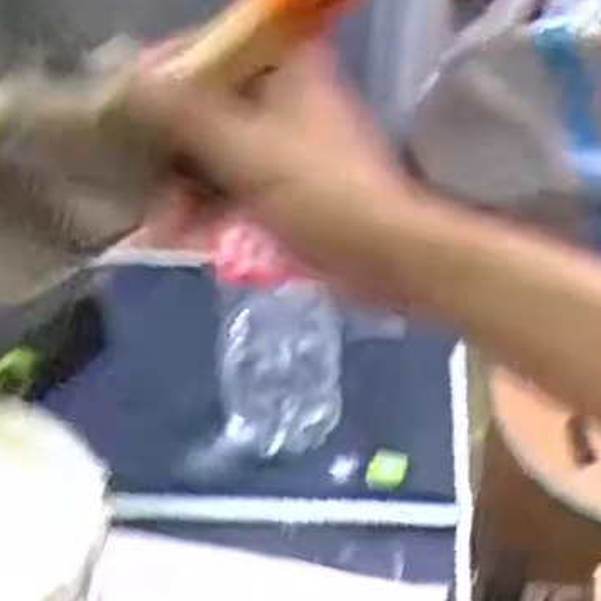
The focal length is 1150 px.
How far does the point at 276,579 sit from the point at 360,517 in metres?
0.091

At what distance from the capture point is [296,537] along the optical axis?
0.852 m

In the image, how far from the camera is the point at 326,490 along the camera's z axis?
2.893ft

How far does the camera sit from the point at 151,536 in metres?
0.846

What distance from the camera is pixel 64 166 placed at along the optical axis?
1.500 ft

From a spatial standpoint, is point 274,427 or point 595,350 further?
point 274,427

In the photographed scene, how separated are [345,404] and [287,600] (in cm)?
17.9

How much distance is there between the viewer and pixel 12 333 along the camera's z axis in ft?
3.089

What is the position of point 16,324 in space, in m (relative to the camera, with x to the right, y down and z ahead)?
(-0.233, 0.021, 0.941)

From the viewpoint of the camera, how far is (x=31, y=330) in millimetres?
945

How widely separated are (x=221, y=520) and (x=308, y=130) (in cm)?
47.8

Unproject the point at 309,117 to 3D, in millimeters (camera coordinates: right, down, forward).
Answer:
(3, -68, 442)

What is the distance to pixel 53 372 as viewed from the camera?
951 millimetres

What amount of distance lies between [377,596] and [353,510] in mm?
95

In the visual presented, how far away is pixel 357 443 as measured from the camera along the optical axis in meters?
0.910

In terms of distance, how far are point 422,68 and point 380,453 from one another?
84.1 centimetres

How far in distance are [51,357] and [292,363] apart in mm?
203

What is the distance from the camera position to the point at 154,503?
0.870 meters

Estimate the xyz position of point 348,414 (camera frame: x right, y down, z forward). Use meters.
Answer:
(0.038, 0.091, 0.914)
